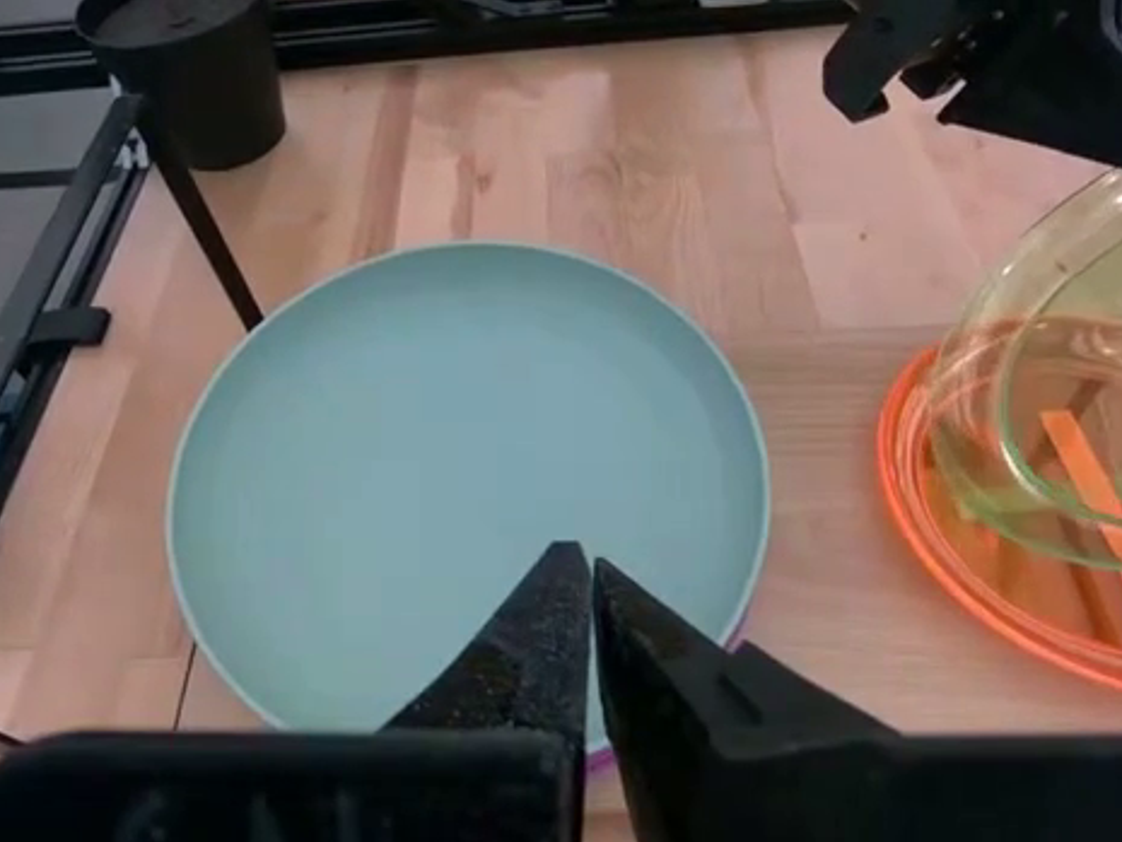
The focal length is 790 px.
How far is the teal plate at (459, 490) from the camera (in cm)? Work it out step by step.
True size ≈ 19.2 cm
Opposite edges: (166, 542), (751, 404)
Apparent size = √((751 - 166)² + (542 - 404)²) = 601 px
Distance from the camera = focal length × true size / apparent size = 790 × 19.2 / 601 = 25.2 cm
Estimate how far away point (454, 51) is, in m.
0.57
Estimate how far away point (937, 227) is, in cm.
42.3
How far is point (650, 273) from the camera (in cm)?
42.5
